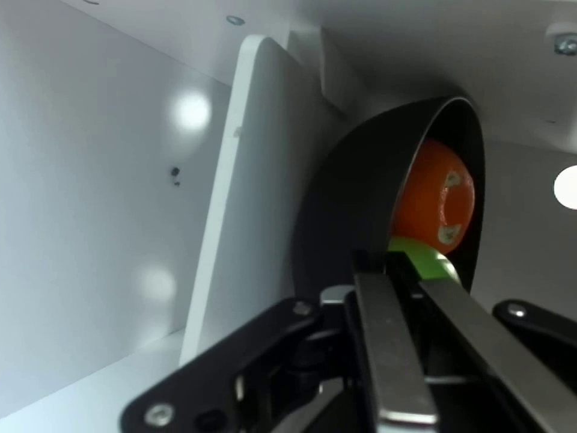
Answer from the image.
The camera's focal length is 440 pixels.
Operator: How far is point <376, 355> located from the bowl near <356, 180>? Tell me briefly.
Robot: About 9.7 cm apart.
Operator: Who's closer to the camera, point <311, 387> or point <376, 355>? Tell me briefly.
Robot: Point <376, 355>, it seems.
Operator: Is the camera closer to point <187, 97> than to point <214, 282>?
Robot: no
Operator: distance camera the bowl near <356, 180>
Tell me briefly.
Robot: 17.8 cm, roughly.
